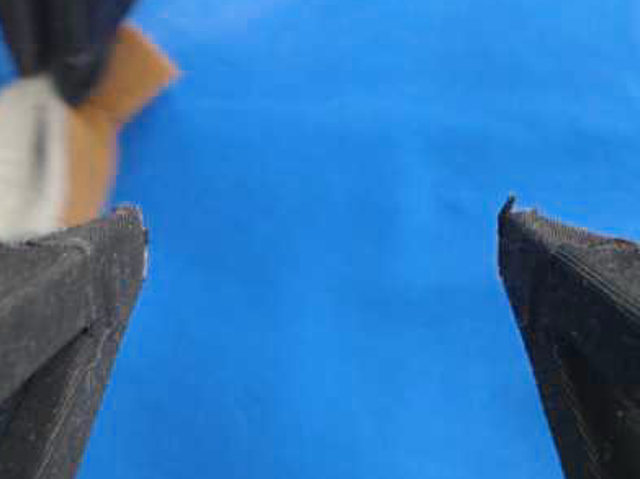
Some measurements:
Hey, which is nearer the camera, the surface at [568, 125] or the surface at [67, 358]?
The surface at [67, 358].

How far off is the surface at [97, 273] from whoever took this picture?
0.142 m.

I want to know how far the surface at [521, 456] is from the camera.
0.326 m.

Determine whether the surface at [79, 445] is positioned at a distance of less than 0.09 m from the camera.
No.

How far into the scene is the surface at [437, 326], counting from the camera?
0.348 m.

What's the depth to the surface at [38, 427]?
0.135 m.

